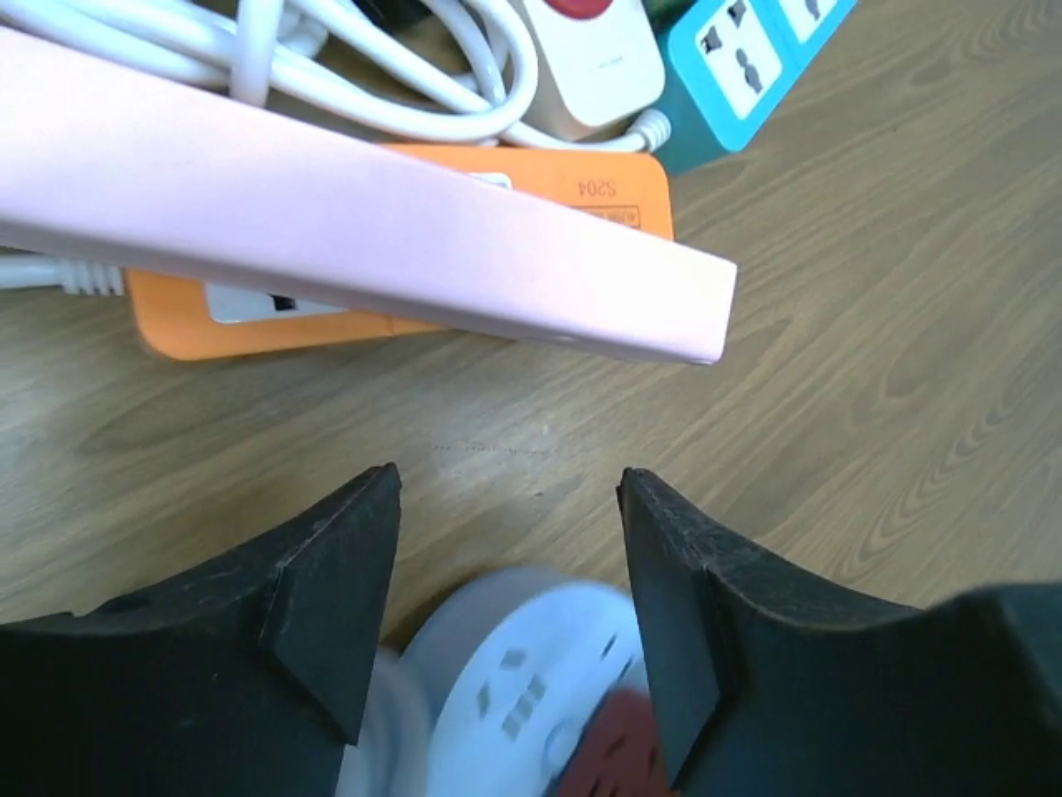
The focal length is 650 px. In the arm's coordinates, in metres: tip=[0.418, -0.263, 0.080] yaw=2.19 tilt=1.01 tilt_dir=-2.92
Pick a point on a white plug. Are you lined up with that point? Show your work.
White plug: at (599, 57)
Where the gripper would land, going straight down: (411, 461)
Error right in the picture ≈ 0.048 m
Error up in the picture ≈ 0.124 m
Picture right, in the arm's axes = (cos(yaw), sin(yaw)) = (cos(2.19), sin(2.19)) = (-0.580, 0.814)
Picture up, in the arm's axes = (-sin(yaw), cos(yaw)) = (-0.814, -0.580)
Move = error right * picture right + error up * picture up = 0.048 * (-0.580, 0.814) + 0.124 * (-0.814, -0.580) = (-0.129, -0.033) m
New position = tip + move = (0.418, -0.263) + (-0.129, -0.033) = (0.289, -0.296) m
Distance to move = sqrt((-0.129)^2 + (-0.033)^2) = 0.133 m
Lined up (within 0.02 m)? 0.133 >= 0.02, so no
